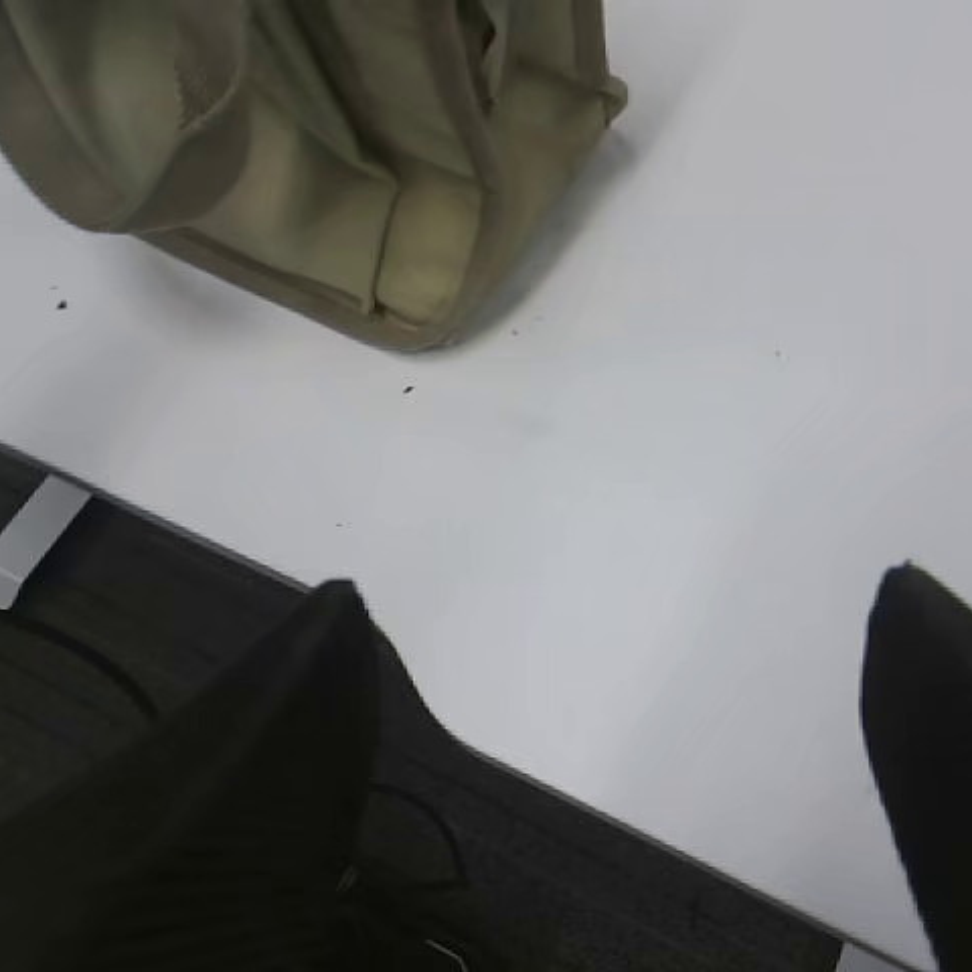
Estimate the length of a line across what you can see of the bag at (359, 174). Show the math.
True span ~ 19.2 cm
Edge pixels: (21, 174), (572, 174)
Apparent span = 572 - 21 = 551 px
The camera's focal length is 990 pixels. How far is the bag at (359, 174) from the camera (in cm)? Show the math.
Depth = focal length * true span / apparent span = 990 * 19.2 / 551 = 34.5 cm
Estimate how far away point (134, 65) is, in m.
0.34
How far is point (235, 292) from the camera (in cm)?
38.8
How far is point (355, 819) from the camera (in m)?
0.11
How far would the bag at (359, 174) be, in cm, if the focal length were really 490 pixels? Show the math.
Depth = focal length * true span / apparent span = 490 * 19.2 / 551 = 17.1 cm
